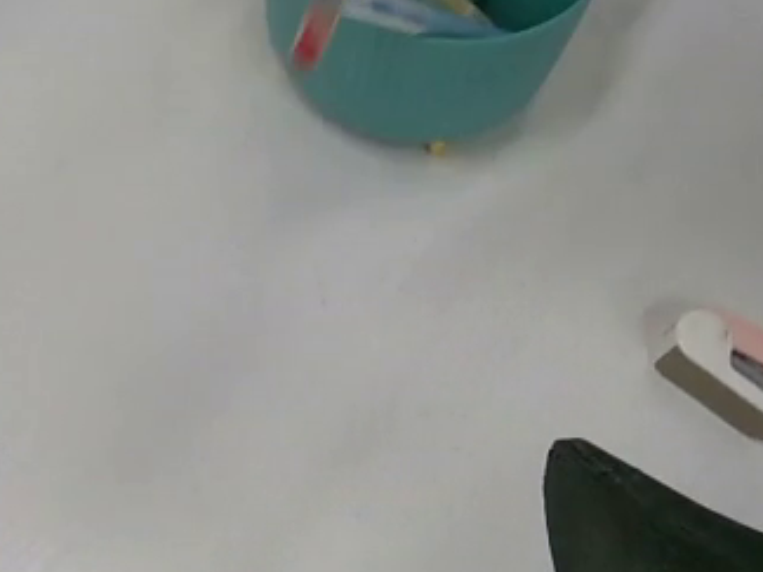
1. Q: lateral offset of the container at 434,31 from the end effector's fingertips.
[A] right by 2.3 inches
[B] left by 2.3 inches
[A] right by 2.3 inches
2. What is the projected distance from the fingertips to the container at 434,31 along the approach direction?
[A] 9.5 inches
[B] 15.1 inches
[A] 9.5 inches
